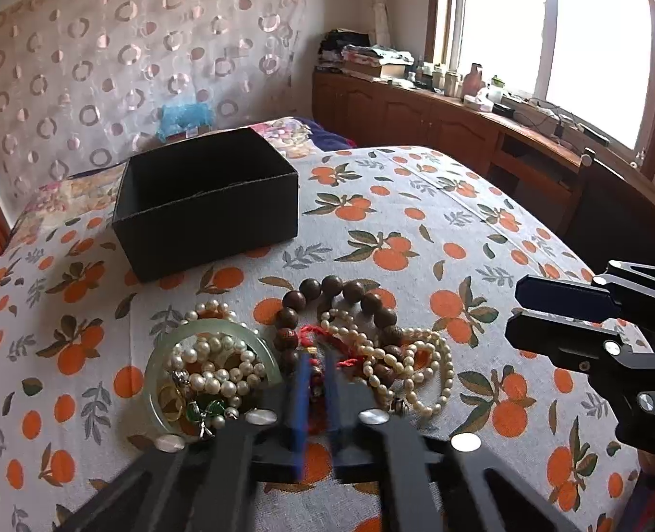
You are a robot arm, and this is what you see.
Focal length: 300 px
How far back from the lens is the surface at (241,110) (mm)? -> 1815 mm
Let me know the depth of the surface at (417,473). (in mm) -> 51 mm
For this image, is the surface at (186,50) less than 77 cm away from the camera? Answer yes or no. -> no
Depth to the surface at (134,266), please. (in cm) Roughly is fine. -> 17 cm
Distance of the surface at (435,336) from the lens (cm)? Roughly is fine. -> 17 cm
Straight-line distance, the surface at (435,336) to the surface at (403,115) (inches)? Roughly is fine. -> 62 in
